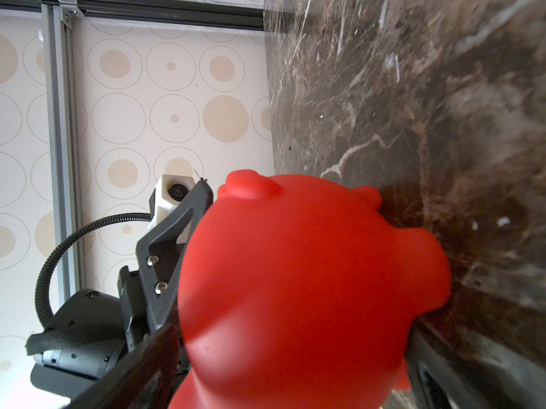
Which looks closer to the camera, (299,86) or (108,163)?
(299,86)

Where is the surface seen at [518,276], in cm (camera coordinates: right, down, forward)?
(7.5, 2.1, 6.4)

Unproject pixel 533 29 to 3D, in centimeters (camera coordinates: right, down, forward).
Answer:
(7.1, -4.5, 5.6)

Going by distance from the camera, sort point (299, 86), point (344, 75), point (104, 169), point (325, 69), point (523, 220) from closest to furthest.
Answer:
point (523, 220), point (344, 75), point (325, 69), point (299, 86), point (104, 169)

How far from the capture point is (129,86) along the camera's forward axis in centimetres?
52.8

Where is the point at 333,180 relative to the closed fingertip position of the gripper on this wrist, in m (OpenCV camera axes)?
(0.044, -0.069, 0.096)

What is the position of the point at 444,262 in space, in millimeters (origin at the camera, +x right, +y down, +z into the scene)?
(68, 22, 86)

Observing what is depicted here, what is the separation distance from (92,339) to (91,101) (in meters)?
0.505

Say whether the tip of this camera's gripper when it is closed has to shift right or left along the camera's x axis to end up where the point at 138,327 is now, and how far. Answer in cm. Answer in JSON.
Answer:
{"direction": "left", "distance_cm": 9.1}

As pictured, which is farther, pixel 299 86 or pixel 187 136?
pixel 187 136

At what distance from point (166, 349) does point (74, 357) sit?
16.2cm

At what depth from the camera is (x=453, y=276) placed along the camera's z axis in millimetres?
86

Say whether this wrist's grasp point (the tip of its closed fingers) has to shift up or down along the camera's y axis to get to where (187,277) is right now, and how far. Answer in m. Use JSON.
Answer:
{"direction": "up", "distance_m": 0.025}

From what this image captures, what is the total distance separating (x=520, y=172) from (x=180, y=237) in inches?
6.98

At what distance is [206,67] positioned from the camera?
55.1 cm

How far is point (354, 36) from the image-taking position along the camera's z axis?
14.6 centimetres

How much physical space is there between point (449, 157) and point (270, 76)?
0.436 metres

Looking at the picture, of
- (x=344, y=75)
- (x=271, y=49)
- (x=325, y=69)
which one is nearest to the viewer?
(x=344, y=75)

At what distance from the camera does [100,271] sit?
0.516m

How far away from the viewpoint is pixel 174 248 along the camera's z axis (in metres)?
0.169

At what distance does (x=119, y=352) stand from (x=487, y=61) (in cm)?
27.7

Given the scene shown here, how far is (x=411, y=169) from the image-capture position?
0.104 m

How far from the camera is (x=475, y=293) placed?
0.254 ft

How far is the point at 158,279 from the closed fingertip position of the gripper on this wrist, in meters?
0.098

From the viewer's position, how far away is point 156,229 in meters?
0.161

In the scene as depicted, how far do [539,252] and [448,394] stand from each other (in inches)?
1.85

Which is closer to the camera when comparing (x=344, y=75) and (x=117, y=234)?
(x=344, y=75)
